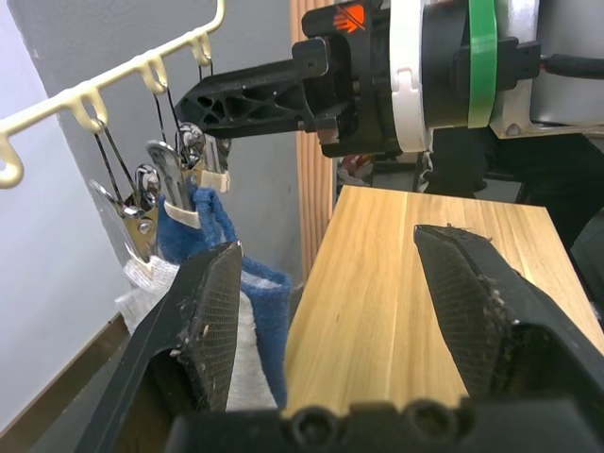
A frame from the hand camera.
estimated 3D distance, the table near 396,284 to the surface at 209,297 - 36 centimeters
camera depth of the surface at 542,103 - 12 centimeters
the surface at 475,218 camera range - 52 centimeters
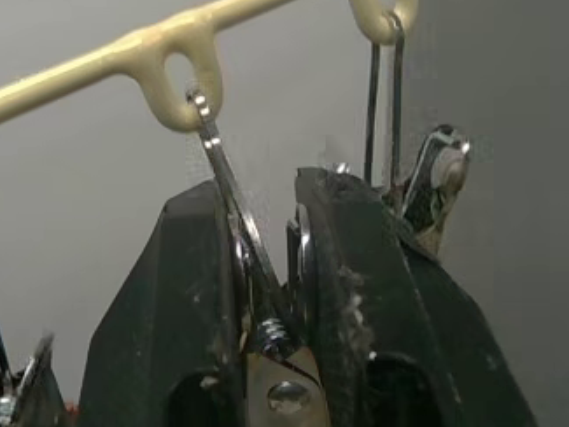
camera depth of the metal clip near 266,391 - 9 centimeters
the surface at 268,375 camera range - 9 centimeters
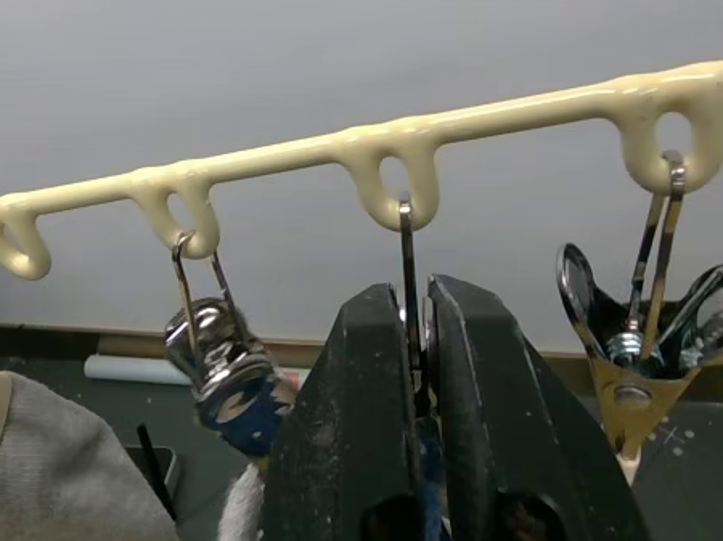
camera depth of the surface at 379,379 - 7 centimeters
the surface at 135,514 camera range - 23 centimeters
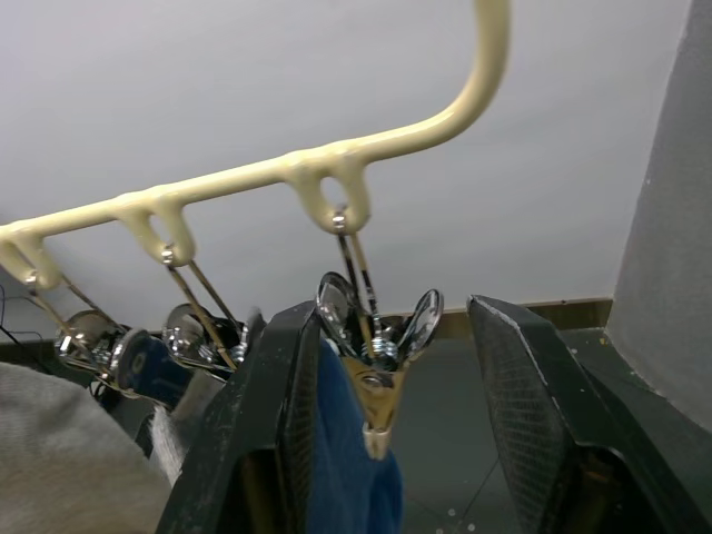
camera depth of the metal clip near 373,335 - 12 centimeters
the surface at 619,287 camera range - 98 centimeters
